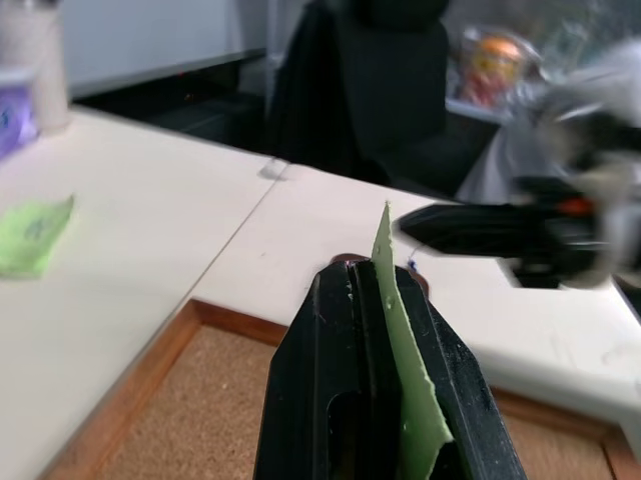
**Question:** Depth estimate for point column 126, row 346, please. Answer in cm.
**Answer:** 25.3 cm.

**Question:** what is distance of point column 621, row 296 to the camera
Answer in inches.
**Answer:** 16.4 in.

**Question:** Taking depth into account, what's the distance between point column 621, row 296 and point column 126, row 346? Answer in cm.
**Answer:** 47.4 cm.

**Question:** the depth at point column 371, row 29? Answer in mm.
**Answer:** 799 mm.

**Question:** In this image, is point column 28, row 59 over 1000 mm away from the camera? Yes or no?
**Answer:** No.

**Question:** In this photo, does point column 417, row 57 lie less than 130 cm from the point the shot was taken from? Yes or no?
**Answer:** Yes.

